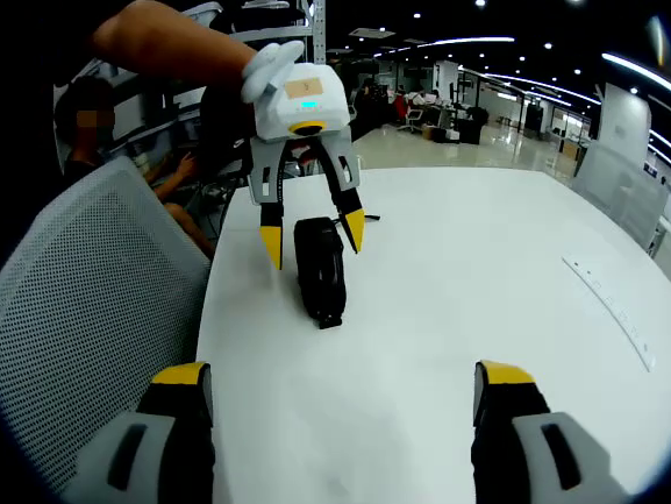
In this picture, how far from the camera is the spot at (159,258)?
Roughly 24.4 cm.

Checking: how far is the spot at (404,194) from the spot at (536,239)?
Roughly 29.2 cm.

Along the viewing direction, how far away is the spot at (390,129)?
Roughly 436.6 cm.

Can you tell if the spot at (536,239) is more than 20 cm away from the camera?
Yes.

